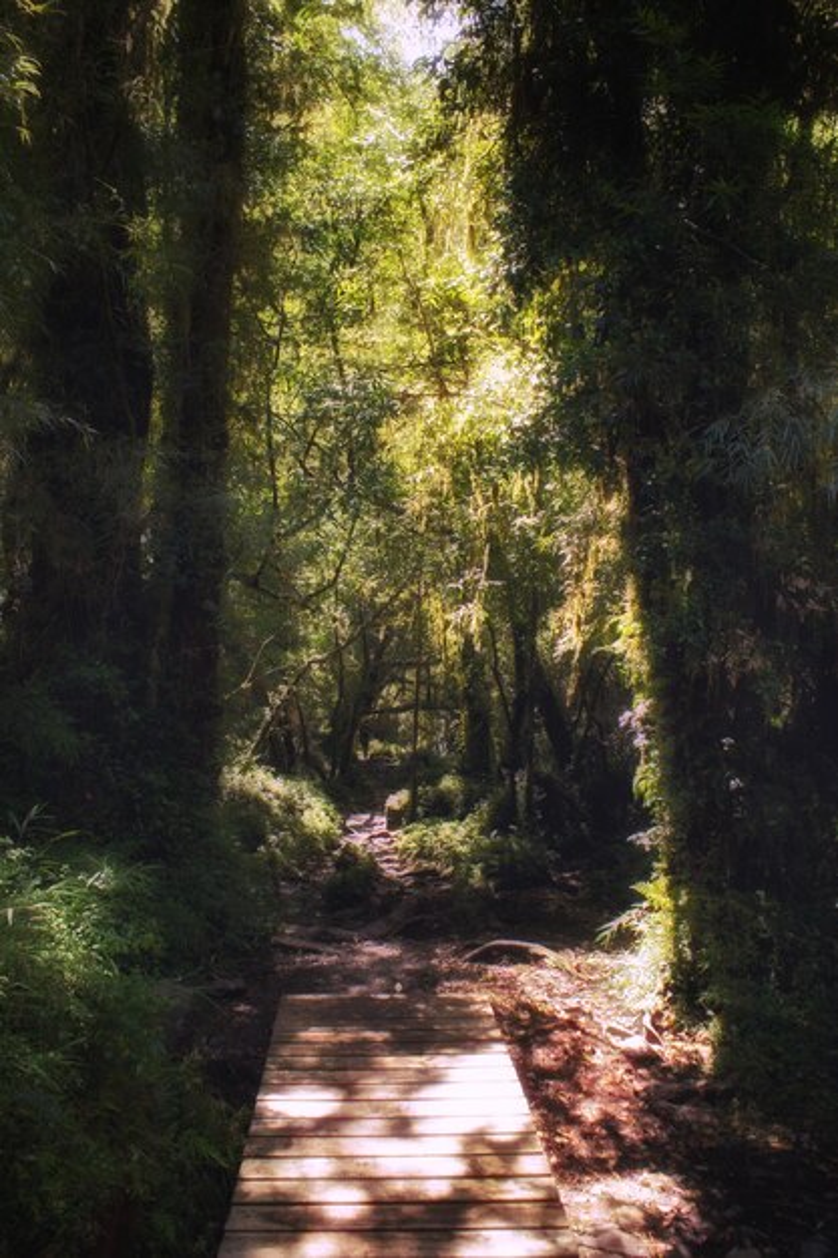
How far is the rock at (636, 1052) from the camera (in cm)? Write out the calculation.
Edge pixels: (622, 1038), (654, 1064)
Real span: about 31.3 cm
Span in the image = sqrt((654 - 622)^2 + (1064 - 1038)^2) = 41 px
Focal length: about 980 px
Distance = focal length * real span / span in the image = 980 * 31.3 / 41 = 748.1 cm
